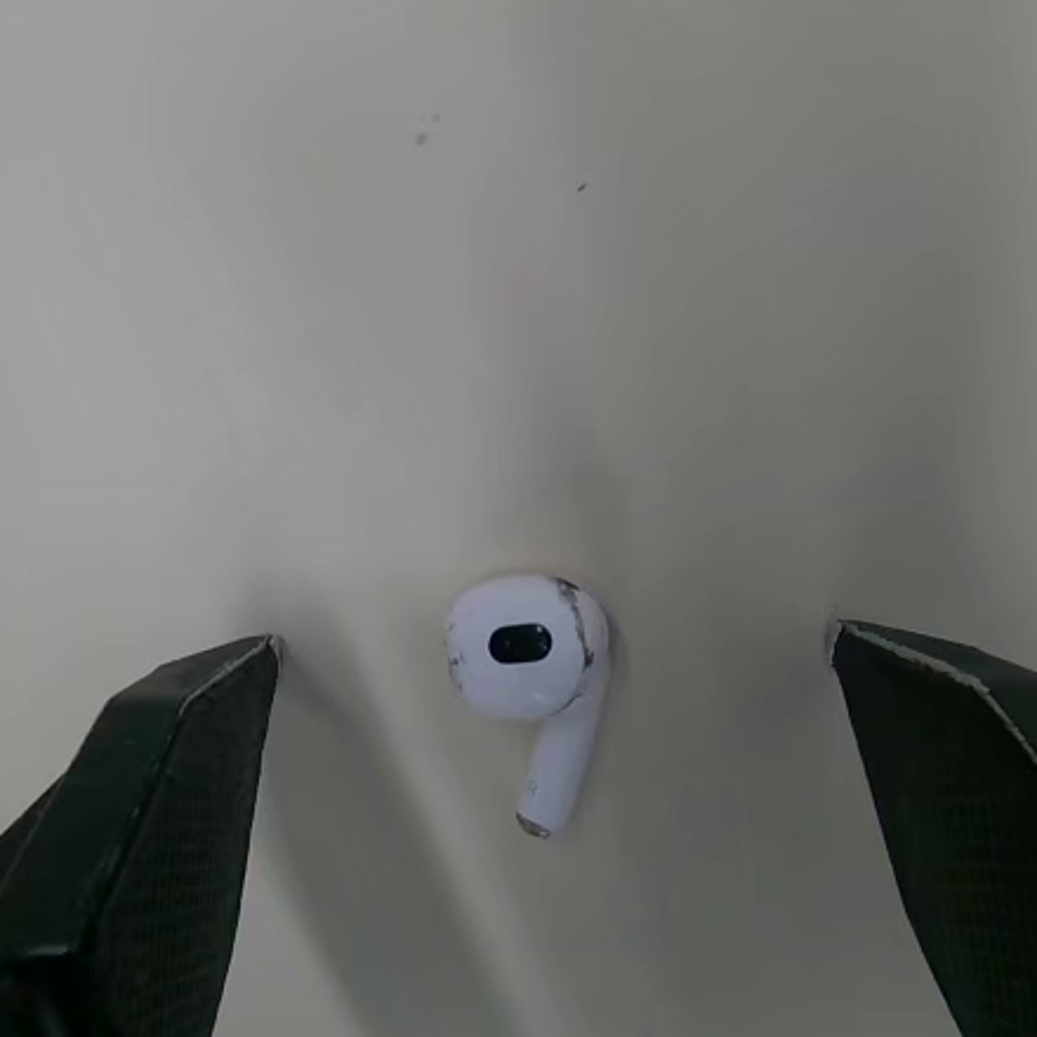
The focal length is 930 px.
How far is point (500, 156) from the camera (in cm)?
8.7
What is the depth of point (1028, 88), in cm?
8.4
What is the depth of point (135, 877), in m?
0.064
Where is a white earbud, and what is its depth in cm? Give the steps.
Pixel: (524, 637)
Edge pixels: (472, 705), (602, 705)
Apparent span = 602 − 472 = 130 px
Actual span ≈ 1.4 cm
Distance from the camera = focal length × actual span / apparent span = 930 × 1.4 / 130 = 10.0 cm
